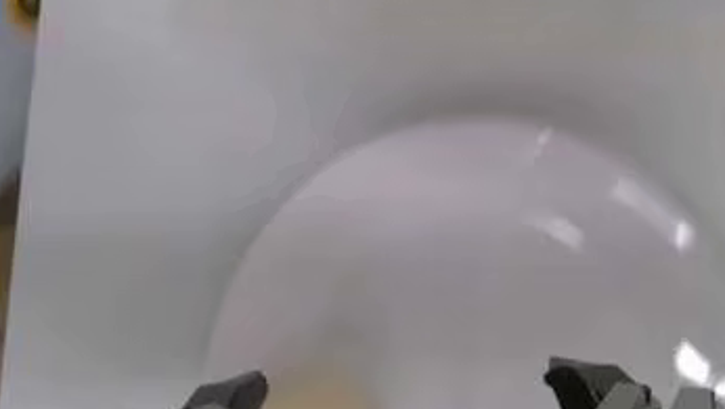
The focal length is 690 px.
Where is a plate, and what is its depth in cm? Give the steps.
Position in the image: (472, 219)
Edge pixels: (232, 288), (715, 267)
Span in pixels = √((715 - 232)² + (288 - 267)²) = 483 px
Real span ≈ 29.5 cm
Depth = focal length · real span / span in pixels = 690 · 29.5 / 483 = 42.1 cm
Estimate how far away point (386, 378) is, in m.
0.403
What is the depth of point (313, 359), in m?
0.398
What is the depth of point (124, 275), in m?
0.398
